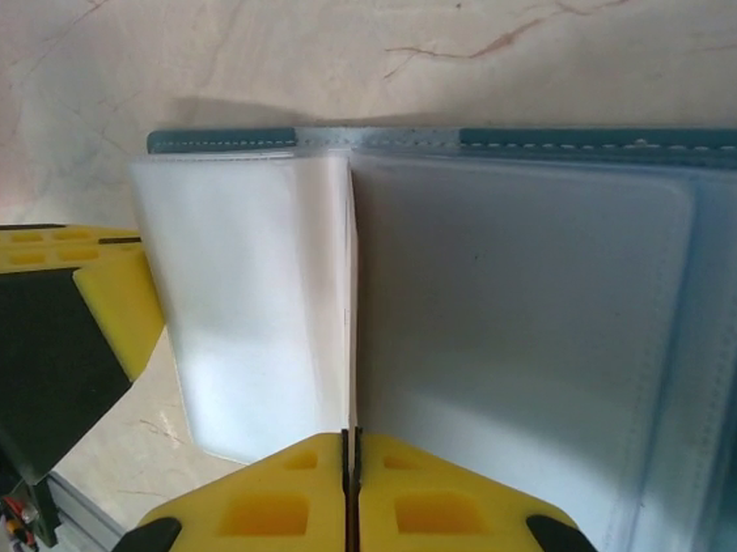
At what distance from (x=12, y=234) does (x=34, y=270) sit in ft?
0.111

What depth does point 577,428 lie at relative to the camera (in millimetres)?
102

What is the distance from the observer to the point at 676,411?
9.0 centimetres

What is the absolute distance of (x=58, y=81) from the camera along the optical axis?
173 millimetres

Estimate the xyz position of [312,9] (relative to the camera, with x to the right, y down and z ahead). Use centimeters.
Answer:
(-1.2, -5.7, 10.7)

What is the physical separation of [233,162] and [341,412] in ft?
0.229

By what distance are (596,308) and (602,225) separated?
15mm

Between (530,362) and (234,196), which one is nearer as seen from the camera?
(530,362)

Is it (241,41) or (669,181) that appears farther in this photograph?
(241,41)

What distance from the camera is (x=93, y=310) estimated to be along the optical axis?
0.416ft

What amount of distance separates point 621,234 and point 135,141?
141 millimetres

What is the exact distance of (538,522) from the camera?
0.203ft

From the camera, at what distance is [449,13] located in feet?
0.302

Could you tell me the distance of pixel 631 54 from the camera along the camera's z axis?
0.079m

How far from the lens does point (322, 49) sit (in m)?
0.109

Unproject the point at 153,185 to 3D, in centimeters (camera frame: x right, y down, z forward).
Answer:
(-5.7, -2.4, 13.3)

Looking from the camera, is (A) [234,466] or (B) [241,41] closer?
(B) [241,41]

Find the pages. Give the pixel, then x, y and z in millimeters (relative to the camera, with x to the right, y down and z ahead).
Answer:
[520,321], at (29, 9, 101)
